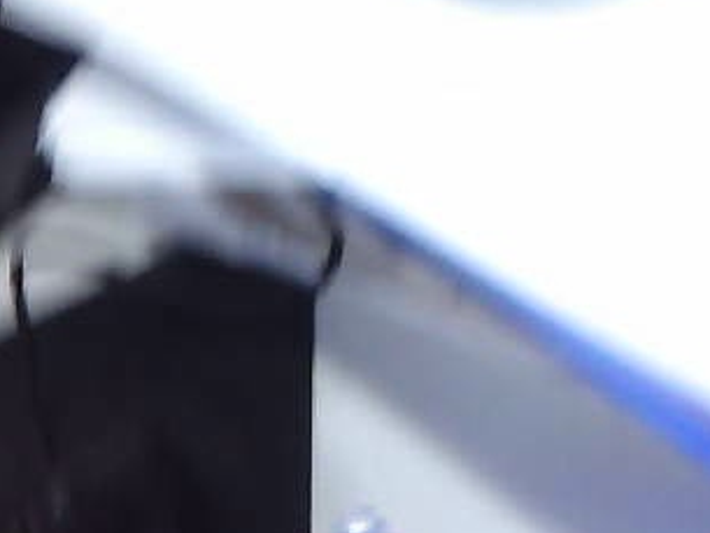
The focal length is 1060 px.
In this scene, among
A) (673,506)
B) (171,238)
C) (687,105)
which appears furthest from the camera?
(171,238)

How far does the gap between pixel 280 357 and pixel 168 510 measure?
76mm

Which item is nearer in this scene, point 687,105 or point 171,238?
point 687,105

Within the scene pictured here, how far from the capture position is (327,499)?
11.20 inches

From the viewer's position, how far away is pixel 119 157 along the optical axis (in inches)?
10.41

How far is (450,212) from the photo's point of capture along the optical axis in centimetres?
15.3

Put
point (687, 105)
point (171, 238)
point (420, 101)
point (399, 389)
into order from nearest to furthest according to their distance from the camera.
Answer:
point (687, 105)
point (420, 101)
point (399, 389)
point (171, 238)

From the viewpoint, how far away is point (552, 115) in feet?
0.503

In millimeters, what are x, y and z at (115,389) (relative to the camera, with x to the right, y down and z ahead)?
(-79, 40, 364)

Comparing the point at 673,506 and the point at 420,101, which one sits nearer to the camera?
the point at 420,101

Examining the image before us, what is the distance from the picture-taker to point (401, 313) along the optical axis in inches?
12.25

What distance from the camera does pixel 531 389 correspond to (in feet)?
0.881

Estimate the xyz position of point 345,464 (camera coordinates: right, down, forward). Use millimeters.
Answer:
(-2, 52, 289)

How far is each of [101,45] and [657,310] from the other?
0.156 m

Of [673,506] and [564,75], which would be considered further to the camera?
[673,506]

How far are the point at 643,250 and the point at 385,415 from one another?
0.165 m

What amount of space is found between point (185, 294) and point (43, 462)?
0.069 m

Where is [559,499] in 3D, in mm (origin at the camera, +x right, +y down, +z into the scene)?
(47, 53, 247)

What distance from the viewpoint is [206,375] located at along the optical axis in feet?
1.124

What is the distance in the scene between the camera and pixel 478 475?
0.263 meters

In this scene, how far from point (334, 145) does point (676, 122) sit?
5.7 cm

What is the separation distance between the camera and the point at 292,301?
34.1 cm

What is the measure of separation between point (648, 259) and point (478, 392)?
5.86 inches
